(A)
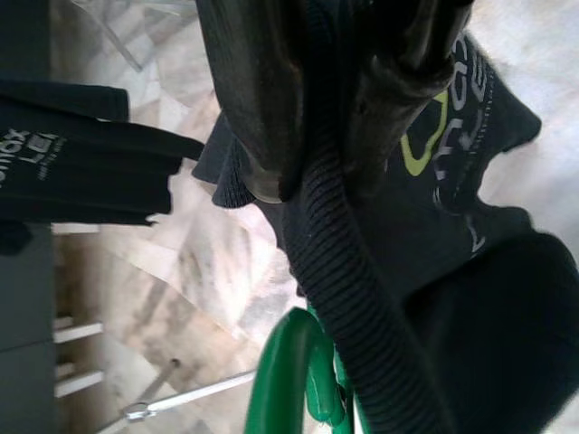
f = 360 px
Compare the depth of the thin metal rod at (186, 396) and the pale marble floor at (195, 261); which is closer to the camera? the thin metal rod
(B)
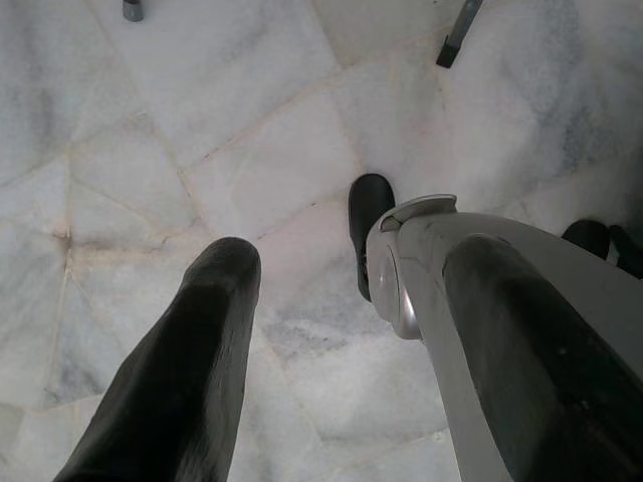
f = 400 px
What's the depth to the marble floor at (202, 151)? 595 millimetres
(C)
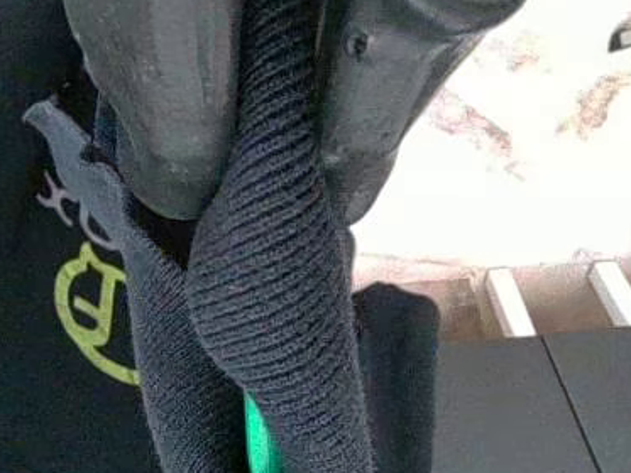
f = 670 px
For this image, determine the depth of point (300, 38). 64 millimetres
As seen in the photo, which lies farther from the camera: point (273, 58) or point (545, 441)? point (545, 441)
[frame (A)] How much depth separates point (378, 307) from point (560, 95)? 541 millimetres
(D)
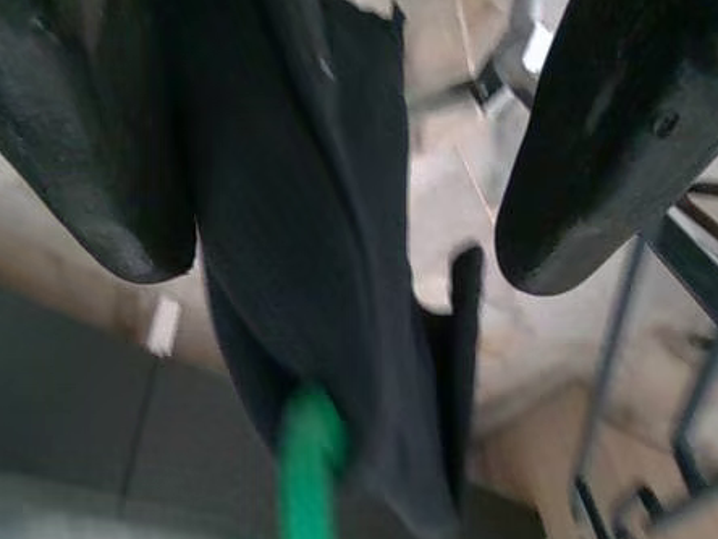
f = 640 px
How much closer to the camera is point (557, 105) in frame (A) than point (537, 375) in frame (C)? 332 millimetres
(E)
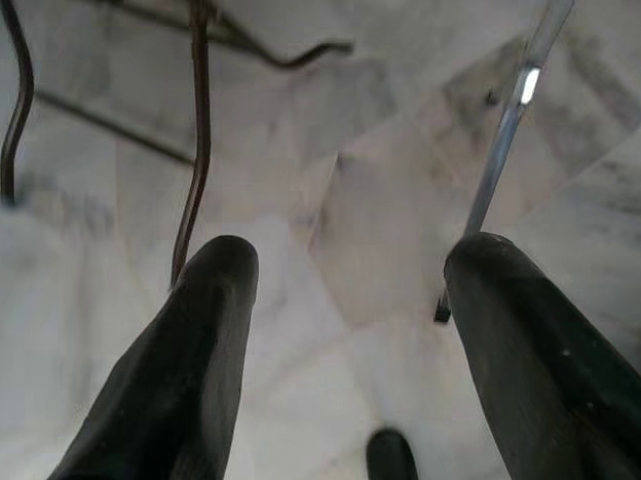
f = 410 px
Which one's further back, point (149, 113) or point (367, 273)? point (149, 113)
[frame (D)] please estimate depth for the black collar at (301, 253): 81 millimetres
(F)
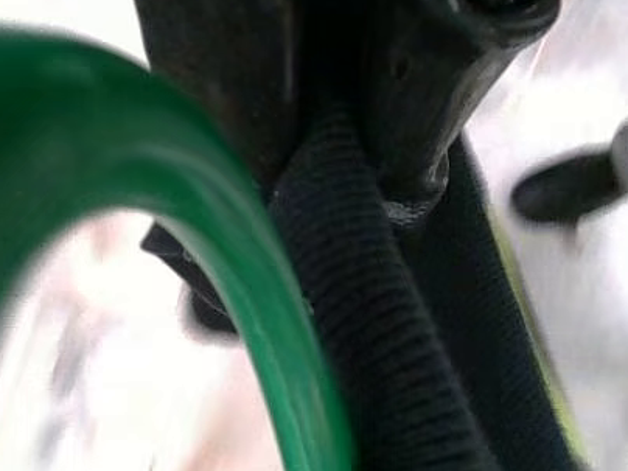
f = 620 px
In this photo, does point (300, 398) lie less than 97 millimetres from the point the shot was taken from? yes
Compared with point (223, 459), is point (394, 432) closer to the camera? yes
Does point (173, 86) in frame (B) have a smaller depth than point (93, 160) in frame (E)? yes
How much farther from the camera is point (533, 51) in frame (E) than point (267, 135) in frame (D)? 327 millimetres
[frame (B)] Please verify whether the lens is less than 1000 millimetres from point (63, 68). yes
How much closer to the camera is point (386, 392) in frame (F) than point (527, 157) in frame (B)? 517 millimetres
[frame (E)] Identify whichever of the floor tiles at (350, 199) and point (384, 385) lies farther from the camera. the floor tiles at (350, 199)
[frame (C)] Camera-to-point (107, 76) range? 63 millimetres
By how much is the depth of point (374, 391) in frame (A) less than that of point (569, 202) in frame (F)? 594 millimetres
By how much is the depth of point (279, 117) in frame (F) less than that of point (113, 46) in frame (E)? 824 millimetres
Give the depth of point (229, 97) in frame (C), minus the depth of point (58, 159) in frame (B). -540 millimetres
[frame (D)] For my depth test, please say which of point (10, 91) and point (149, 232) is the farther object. point (149, 232)
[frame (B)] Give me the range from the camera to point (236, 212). 610 millimetres
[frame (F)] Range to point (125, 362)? 736 millimetres
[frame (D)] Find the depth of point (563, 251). 85 millimetres
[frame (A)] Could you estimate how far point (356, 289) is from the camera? 69 millimetres
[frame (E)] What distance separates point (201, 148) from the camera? 605 millimetres
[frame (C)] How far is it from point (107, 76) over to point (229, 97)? 12 millimetres
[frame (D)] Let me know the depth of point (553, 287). 95 millimetres
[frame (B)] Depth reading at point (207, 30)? 562 millimetres
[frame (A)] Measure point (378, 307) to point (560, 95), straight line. 739 millimetres
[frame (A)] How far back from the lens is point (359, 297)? 69 millimetres
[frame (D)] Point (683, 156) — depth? 65 millimetres
